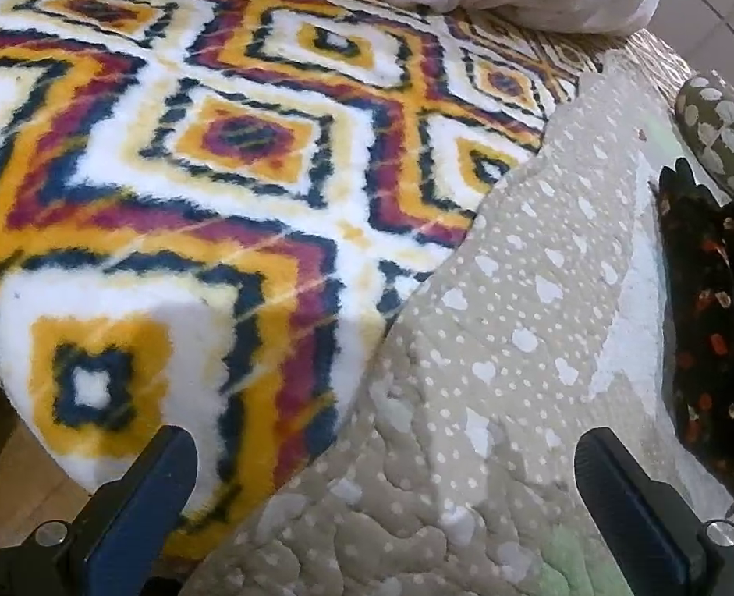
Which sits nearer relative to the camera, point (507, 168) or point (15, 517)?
point (507, 168)

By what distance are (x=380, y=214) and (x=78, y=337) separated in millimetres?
135

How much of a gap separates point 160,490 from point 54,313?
7.2 centimetres

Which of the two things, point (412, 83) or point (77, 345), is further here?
point (412, 83)

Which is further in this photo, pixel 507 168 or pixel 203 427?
pixel 507 168

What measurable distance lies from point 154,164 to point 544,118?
29.9cm

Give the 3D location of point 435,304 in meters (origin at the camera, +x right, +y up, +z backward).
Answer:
(0.027, -0.003, -0.188)

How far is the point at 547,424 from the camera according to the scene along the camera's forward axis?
182 millimetres

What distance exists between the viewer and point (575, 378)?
205 mm

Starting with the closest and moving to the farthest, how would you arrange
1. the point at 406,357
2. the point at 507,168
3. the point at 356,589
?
1. the point at 356,589
2. the point at 406,357
3. the point at 507,168

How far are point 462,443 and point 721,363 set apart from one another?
0.580 ft

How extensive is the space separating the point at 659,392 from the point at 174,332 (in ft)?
0.814

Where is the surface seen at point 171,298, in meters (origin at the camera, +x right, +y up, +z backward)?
(-0.061, 0.000, -0.142)

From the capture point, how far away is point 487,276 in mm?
212

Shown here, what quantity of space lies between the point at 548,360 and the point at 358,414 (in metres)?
0.102

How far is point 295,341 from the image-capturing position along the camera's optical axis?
15.6 cm

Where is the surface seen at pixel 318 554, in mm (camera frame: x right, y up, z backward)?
(-14, -73, -123)

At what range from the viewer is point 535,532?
149mm

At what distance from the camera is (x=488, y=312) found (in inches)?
7.92

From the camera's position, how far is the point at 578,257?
0.839ft

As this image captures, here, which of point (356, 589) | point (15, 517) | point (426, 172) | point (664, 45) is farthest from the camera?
point (664, 45)

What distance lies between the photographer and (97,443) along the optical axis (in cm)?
12.1

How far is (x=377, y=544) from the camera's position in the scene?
5.04 inches
